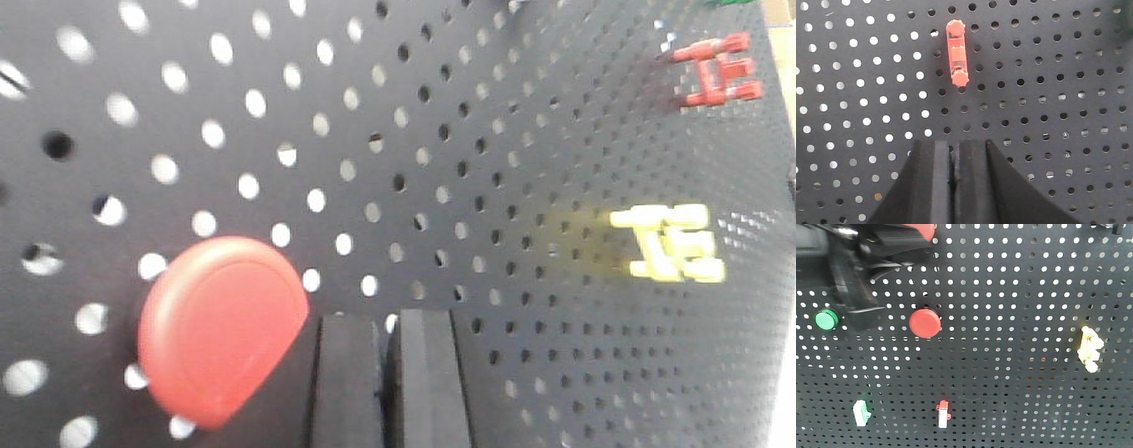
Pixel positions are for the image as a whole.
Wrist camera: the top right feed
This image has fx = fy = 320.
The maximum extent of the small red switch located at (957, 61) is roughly 4.9 cm.
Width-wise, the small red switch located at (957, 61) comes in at 1.3 cm.
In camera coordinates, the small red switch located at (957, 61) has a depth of 23.5 cm.
